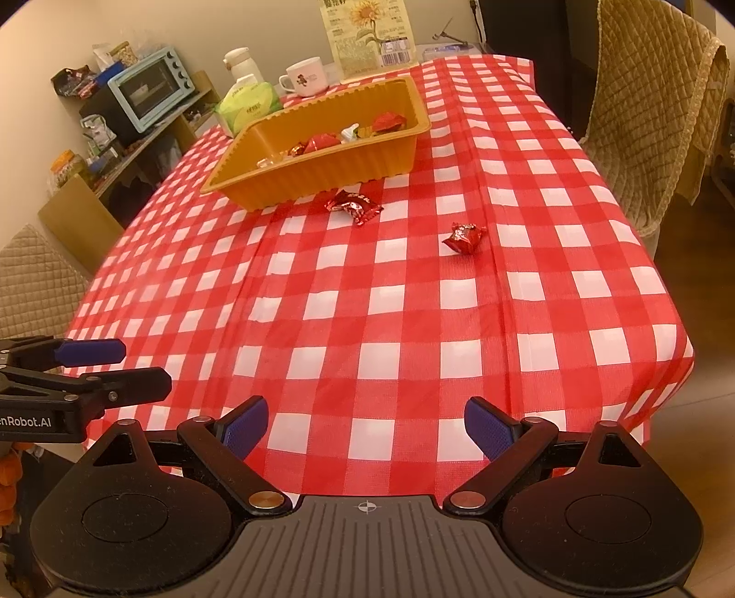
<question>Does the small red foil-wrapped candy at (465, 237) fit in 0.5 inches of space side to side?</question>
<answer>Nope</answer>
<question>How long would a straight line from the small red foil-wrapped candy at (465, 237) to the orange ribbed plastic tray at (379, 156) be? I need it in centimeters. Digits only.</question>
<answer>14.9</answer>
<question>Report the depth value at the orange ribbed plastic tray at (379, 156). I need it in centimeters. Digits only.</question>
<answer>34.1</answer>
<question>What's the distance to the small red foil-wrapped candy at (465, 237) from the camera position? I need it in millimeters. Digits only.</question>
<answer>262</answer>
